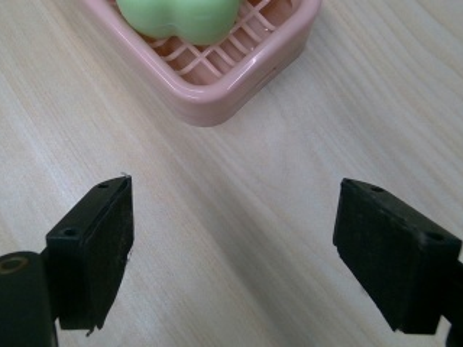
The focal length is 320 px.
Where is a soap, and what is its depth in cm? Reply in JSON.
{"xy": [180, 18], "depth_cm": 12.6}
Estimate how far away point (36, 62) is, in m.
0.17
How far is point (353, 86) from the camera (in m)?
0.17
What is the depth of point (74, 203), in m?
0.16
